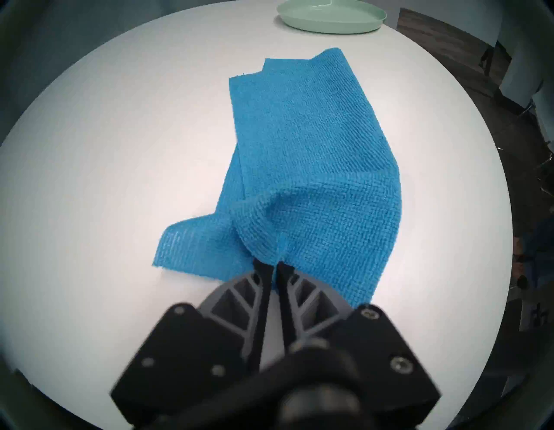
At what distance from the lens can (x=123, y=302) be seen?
0.382ft

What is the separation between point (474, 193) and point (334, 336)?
6.10 inches

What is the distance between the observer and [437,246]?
118mm

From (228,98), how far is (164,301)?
7.47 inches

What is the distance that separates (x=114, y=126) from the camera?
0.671ft

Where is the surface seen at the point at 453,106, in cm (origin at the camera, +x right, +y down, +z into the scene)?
(18.1, -10.9, 17.9)

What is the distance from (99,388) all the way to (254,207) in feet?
0.48

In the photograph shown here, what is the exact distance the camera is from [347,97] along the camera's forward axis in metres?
0.18

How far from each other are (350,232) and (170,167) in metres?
0.14

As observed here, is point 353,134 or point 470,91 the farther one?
point 470,91

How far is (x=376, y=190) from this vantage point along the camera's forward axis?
4.88 inches

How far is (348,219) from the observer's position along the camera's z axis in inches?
4.93

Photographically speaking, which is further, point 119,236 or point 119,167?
point 119,167

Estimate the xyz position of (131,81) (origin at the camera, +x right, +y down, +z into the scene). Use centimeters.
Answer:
(-20.3, -18.7, 25.6)

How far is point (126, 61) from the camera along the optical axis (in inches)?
12.01

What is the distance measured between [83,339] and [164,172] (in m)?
0.13

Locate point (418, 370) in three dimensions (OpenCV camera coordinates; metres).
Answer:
(0.040, 0.044, 0.048)

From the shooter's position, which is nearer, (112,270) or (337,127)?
(112,270)

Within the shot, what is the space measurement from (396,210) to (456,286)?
0.06 metres

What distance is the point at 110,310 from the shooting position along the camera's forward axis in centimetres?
11.4

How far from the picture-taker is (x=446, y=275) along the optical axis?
109 mm

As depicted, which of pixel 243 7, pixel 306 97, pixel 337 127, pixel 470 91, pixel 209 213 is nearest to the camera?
pixel 209 213

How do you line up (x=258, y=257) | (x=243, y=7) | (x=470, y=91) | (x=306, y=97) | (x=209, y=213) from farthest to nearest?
1. (x=470, y=91)
2. (x=243, y=7)
3. (x=306, y=97)
4. (x=209, y=213)
5. (x=258, y=257)
